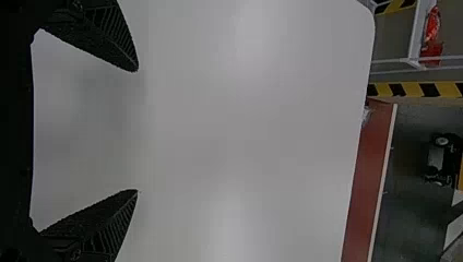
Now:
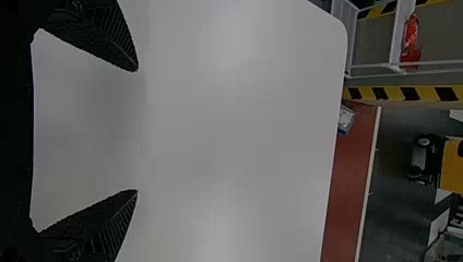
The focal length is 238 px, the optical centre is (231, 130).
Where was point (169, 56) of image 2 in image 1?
[211, 37]
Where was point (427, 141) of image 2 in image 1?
[445, 140]
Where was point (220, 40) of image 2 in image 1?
[256, 24]
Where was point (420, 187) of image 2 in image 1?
[437, 187]
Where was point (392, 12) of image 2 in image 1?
[412, 6]
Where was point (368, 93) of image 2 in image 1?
[385, 89]
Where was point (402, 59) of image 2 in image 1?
[422, 54]
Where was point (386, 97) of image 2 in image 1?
[403, 94]
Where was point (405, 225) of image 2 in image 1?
[420, 226]
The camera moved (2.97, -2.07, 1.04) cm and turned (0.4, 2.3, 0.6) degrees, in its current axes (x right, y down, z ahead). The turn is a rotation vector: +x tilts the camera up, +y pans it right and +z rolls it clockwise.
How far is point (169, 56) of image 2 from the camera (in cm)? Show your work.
Match in image 1: (211, 37)
Lens distortion: small
With the camera's turn undone = (211, 37) rotated by (-0.4, -2.3, -0.6) degrees = (200, 39)
Disparity in x = 200 − 169 = 31 px
Pixels from centre = 200 − 231 = -31 px
Depth = (focal length × move right − pixels from centre × move ahead) ÷ disparity = (238 × 2.97 − (-31) × 1.04) ÷ 31 = (706.86 − (-32.24)) ÷ 31 = 739.1 ÷ 31 = 23.8 cm
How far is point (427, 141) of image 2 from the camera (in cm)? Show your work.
Match in image 1: (445, 140)
Lens distortion: small
With the camera's turn undone = (445, 140) rotated by (-0.4, -2.3, -0.6) degrees = (428, 139)
Disparity in y = 139 − 141 = -2 px, too small to triangulate
Estimated depth ≈ 348.3 cm
